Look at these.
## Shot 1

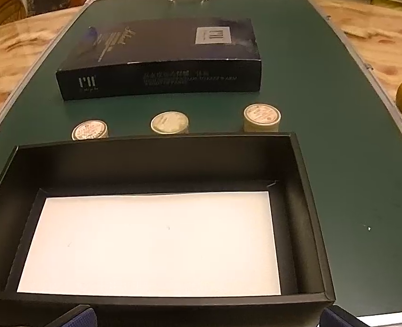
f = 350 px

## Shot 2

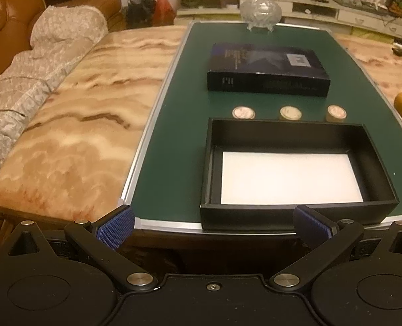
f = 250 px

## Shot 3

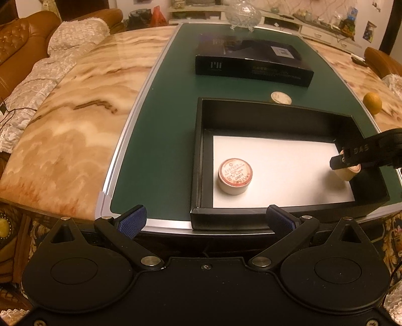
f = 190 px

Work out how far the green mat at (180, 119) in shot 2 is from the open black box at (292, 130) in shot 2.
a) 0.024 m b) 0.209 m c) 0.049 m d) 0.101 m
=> b) 0.209 m
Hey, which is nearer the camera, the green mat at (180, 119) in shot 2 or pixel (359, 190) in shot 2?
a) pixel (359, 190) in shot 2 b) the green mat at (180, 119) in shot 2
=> a) pixel (359, 190) in shot 2
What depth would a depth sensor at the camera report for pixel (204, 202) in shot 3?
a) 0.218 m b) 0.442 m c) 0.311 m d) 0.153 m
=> a) 0.218 m
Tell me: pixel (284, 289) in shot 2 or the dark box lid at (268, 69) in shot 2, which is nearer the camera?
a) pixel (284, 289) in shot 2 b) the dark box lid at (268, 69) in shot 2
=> a) pixel (284, 289) in shot 2
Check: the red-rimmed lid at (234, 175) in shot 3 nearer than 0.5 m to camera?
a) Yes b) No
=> a) Yes
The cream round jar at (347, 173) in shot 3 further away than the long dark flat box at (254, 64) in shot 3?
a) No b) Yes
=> a) No
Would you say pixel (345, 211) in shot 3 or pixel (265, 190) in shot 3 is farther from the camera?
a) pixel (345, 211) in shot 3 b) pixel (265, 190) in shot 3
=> b) pixel (265, 190) in shot 3
